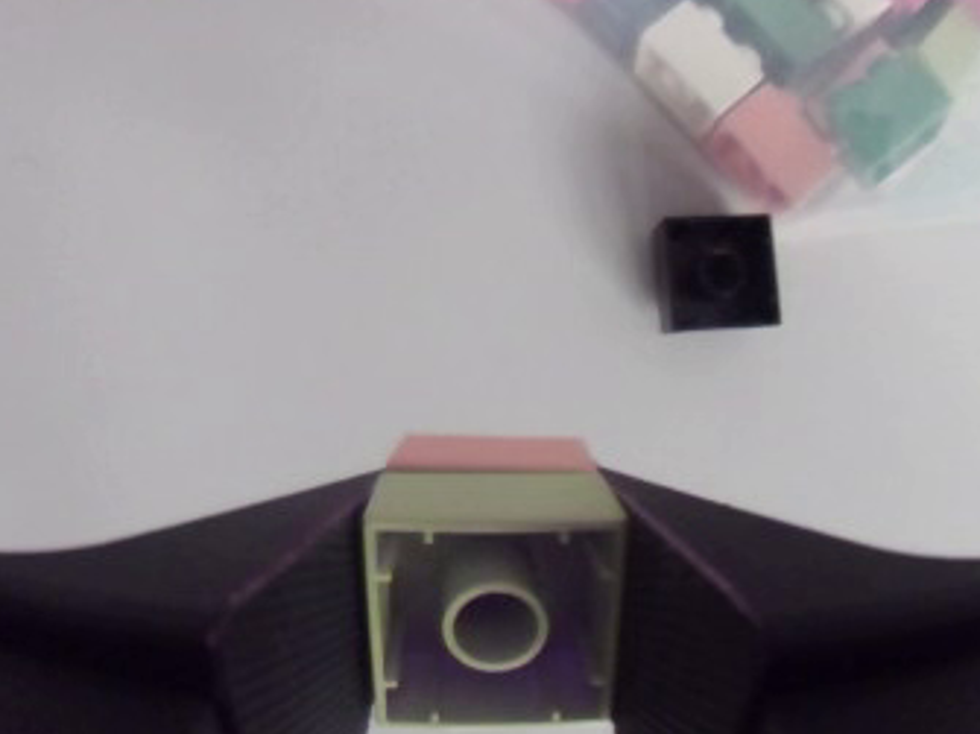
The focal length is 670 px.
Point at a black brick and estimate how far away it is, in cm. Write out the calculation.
Position in the image: (718, 273)
Edges: (712, 217), (720, 328)
Size in pixels = √((720 - 712)² + (328 - 217)²) = 111 px
Actual size ≈ 3.1 cm
Distance = focal length × actual size / size in pixels = 670 × 3.1 / 111 = 18.7 cm
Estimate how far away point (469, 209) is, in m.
0.202
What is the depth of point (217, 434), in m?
0.200
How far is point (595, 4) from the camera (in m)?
0.183
